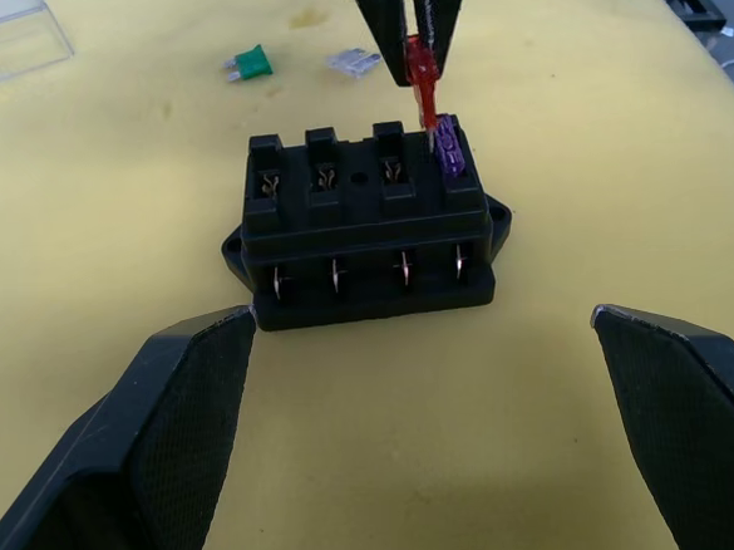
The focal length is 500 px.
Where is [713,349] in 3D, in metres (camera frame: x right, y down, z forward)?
(0.050, 0.011, 0.069)

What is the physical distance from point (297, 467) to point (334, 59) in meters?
0.165

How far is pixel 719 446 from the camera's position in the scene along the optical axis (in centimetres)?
6.4

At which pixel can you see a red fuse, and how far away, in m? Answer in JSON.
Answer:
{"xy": [422, 77], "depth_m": 0.101}

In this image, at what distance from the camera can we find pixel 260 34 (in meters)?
0.222

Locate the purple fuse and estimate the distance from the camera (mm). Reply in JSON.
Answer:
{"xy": [448, 148], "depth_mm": 117}

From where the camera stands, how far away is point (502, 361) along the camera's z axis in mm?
120

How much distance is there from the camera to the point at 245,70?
0.200 m

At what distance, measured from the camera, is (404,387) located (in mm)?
119

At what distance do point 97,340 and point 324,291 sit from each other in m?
0.063

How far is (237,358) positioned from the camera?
3.59 inches

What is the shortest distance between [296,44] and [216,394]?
0.180 m

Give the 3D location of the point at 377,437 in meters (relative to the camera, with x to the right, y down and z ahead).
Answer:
(0.002, 0.037, 0.111)

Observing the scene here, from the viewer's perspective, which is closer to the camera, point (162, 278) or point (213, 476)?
point (213, 476)

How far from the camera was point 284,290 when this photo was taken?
0.129 m

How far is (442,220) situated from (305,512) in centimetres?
7.1

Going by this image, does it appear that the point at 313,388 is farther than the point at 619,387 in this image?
Yes

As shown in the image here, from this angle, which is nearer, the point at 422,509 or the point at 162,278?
the point at 422,509

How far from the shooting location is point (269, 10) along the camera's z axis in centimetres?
23.5

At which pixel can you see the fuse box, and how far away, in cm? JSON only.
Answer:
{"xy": [368, 229], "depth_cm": 11.7}
